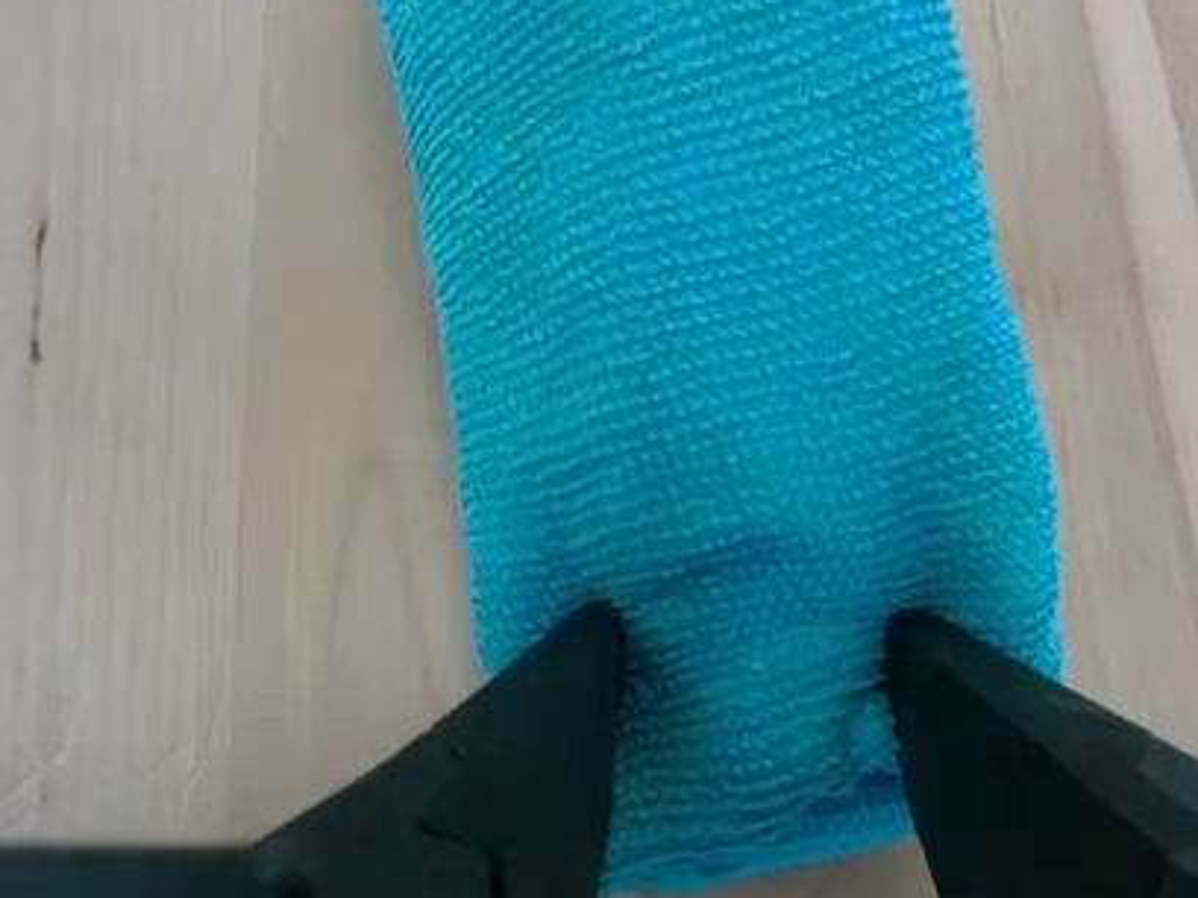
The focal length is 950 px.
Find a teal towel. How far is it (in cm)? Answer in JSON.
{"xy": [717, 309], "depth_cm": 10.8}
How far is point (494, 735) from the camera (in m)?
0.075
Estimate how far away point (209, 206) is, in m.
0.130
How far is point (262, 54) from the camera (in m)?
0.137
